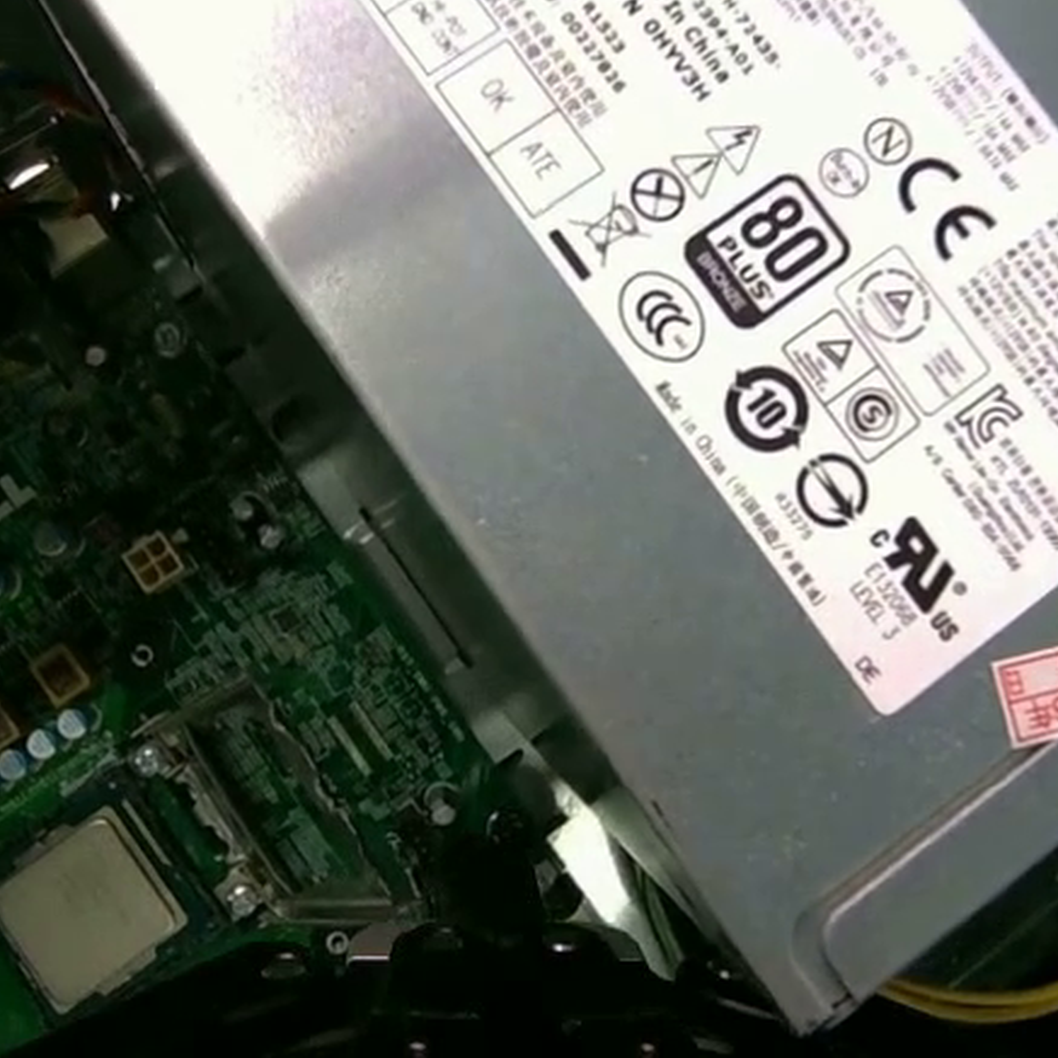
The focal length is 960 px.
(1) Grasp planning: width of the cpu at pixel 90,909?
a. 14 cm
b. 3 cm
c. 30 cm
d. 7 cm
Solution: b
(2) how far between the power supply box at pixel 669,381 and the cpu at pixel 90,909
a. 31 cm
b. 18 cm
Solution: b
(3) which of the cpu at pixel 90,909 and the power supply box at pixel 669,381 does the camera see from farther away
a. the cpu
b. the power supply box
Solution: a
